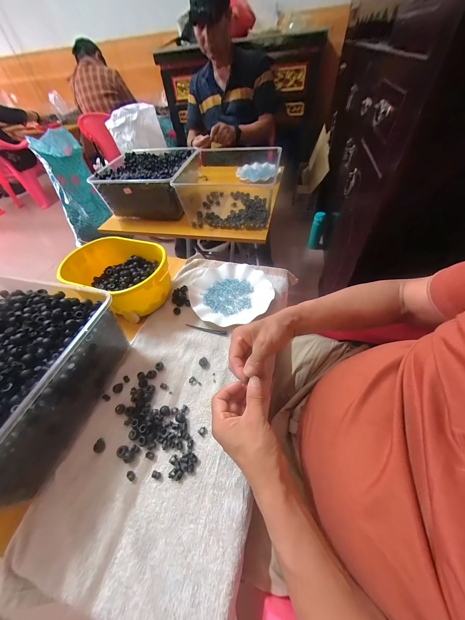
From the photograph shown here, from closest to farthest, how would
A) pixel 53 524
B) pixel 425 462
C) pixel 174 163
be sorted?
1. pixel 425 462
2. pixel 53 524
3. pixel 174 163

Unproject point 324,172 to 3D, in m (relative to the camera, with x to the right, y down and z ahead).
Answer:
(0.541, -0.812, 1.300)

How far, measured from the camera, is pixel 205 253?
131.7cm

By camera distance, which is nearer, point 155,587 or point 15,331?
point 155,587

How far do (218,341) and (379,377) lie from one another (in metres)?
0.273

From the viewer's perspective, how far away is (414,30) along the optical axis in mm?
461

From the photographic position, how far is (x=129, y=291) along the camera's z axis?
1.370ft

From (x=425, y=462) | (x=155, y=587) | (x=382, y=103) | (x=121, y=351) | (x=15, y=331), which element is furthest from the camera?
(x=382, y=103)

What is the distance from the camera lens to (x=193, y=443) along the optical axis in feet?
1.100

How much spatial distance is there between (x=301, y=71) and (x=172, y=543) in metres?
1.932

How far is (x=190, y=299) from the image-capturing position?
49.3cm

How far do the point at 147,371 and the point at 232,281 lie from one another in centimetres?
27.1

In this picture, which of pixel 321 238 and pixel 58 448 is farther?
pixel 321 238

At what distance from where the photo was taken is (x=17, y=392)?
298mm

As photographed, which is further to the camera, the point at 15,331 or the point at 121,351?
the point at 121,351

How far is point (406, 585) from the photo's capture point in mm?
183

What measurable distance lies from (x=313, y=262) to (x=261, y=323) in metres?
1.248

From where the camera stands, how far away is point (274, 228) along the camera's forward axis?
5.701 feet

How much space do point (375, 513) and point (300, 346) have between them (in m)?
0.286

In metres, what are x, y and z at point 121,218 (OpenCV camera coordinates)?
(-0.396, -0.326, 0.786)

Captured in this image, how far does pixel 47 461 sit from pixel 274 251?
4.372 feet

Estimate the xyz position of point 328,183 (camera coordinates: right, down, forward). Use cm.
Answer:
(59.1, -78.0, 136.3)

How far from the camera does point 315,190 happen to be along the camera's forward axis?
1423 millimetres
